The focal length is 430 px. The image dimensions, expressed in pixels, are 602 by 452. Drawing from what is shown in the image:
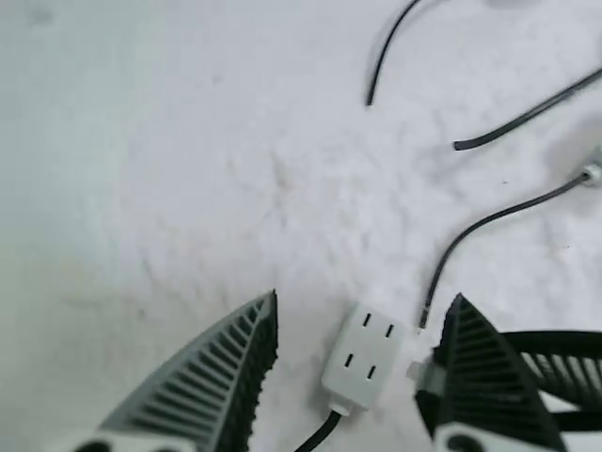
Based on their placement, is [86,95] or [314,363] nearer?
[314,363]

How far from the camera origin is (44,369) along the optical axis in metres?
0.23

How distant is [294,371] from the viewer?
0.21 m

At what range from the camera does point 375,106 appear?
0.762 ft

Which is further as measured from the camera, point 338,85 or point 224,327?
point 338,85

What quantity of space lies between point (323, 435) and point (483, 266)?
0.370 ft

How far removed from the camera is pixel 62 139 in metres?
0.25

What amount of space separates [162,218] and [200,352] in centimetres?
15.4

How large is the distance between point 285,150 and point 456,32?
0.11 metres

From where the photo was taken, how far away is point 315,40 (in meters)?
0.24

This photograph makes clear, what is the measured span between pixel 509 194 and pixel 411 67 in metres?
0.09

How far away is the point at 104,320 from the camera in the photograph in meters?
0.23

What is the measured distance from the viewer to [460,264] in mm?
215

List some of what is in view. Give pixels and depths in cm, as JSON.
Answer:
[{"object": "white outlet block", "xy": [367, 356], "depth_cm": 20.9}, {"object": "table", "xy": [142, 141], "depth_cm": 24.5}]

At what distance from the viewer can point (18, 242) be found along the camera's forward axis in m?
0.24

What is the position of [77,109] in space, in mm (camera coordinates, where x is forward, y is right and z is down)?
(250, -124, -65)

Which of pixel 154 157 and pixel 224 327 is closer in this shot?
pixel 224 327

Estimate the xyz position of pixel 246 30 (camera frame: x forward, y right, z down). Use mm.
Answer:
(246, -26, -109)
